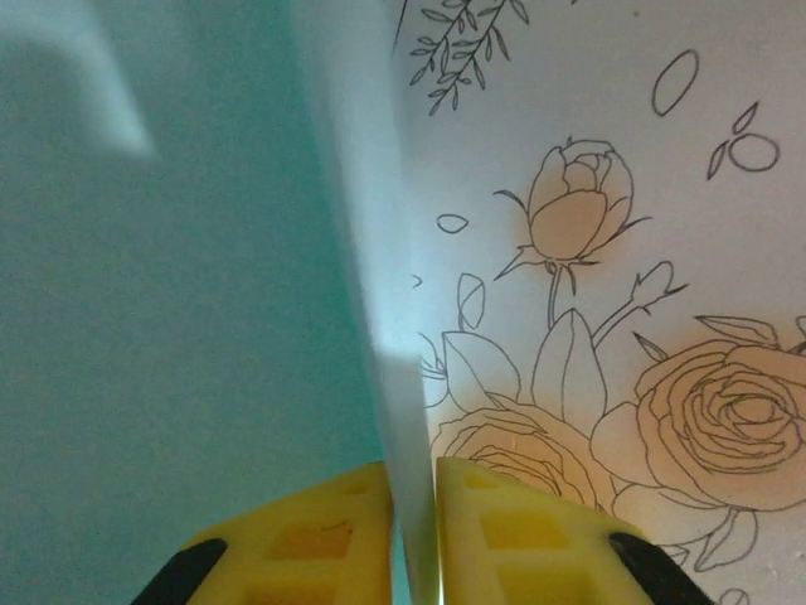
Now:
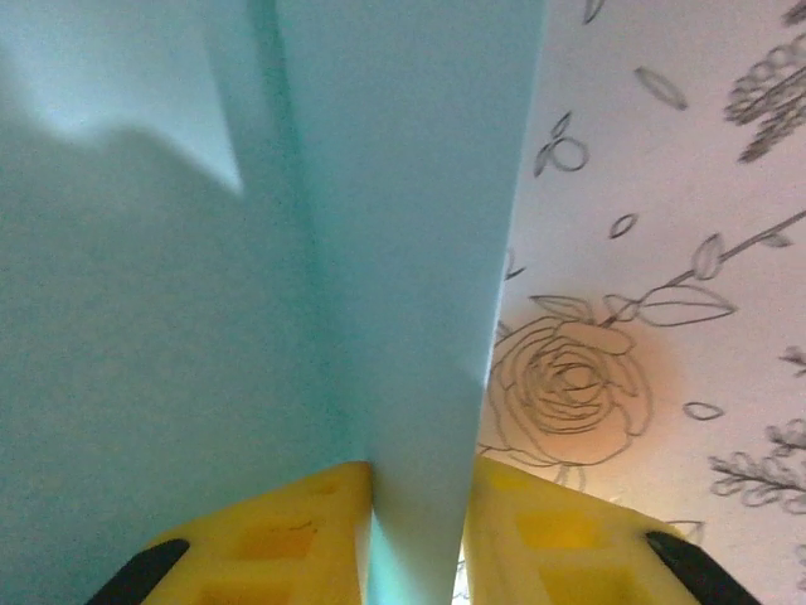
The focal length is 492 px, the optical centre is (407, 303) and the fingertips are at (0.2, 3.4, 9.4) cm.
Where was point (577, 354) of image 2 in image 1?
[754, 384]
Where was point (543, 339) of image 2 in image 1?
[710, 365]
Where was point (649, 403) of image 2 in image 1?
out of view
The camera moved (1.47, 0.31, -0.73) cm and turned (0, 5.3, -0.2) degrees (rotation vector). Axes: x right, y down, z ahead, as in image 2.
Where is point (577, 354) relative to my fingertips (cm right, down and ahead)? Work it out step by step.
Match in image 1: (754, 384)
Lens distortion: small
Without the rotation = (754, 384) rotated by (0, -5.3, 0.2) degrees = (690, 380)
Disparity in x = 690 - 577 = 113 px
Pixels from centre = 690 - 407 = 283 px
Depth = (focal length * move right - pixels from centre * move ahead) / disparity = (492 * 1.47 - 283 * (-0.73)) / 113 = (723.24 - (-206.59)) / 113 = 929.83 / 113 = 8.2 cm
Right of the camera = (x - centre x) * depth / focal length = (577 - 407) * 8.2 / 492 = 2.8 cm
Down from the camera = (y - centre y) * depth / focal length = (354 - 303) * 8.2 / 492 = 0.8 cm
From the fingertips = (right, down, depth) - fingertips = (2.8, 0.8, 8.2) - (0.2, 3.4, 9.4) = (2.6, -2.6, -1.2) cm
Would the fingertips close on that exact spot? no
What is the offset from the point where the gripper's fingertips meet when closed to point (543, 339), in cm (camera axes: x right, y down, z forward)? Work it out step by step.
Match in image 1: (710, 365)
Lens distortion: small
Without the rotation = (710, 365) rotated by (0, -5.3, 0.2) degrees = (650, 363)
Disparity in x = 650 - 543 = 107 px
Pixels from centre = 650 - 407 = 243 px
Depth = (focal length * move right - pixels from centre * move ahead) / disparity = (492 * 1.47 - 243 * (-0.73)) / 107 = (723.24 - (-177.39)) / 107 = 900.63 / 107 = 8.4 cm
Right of the camera = (x - centre x) * depth / focal length = (543 - 407) * 8.4 / 492 = 2.3 cm
Down from the camera = (y - centre y) * depth / focal length = (339 - 303) * 8.4 / 492 = 0.6 cm
From the fingertips = (right, down, depth) - fingertips = (2.3, 0.6, 8.4) - (0.2, 3.4, 9.4) = (2.1, -2.8, -1.0) cm
Would the fingertips close on that exact spot? no
